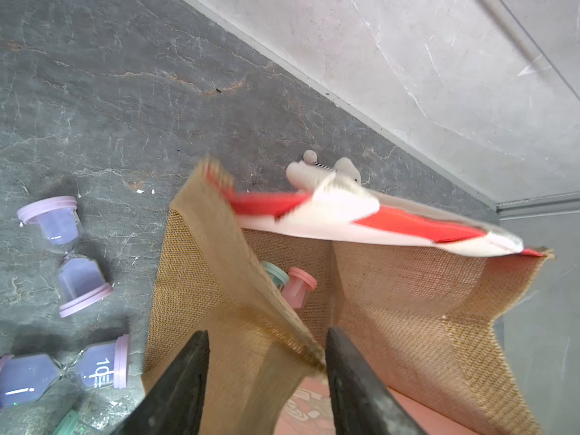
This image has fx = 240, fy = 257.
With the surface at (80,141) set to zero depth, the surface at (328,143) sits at 19 cm.
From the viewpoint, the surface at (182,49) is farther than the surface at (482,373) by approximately 14 cm.
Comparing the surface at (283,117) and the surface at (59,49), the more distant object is the surface at (283,117).
